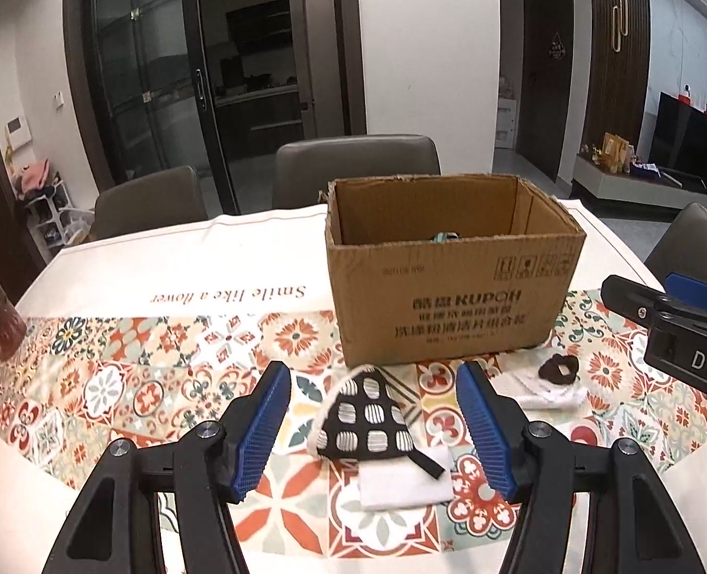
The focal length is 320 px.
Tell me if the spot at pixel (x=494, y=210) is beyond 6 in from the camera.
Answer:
Yes.
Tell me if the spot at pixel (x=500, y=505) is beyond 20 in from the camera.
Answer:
No.
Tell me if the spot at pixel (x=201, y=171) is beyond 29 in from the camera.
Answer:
Yes.
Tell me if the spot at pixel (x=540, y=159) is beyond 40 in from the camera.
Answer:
Yes.
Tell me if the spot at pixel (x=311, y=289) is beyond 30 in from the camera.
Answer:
No.
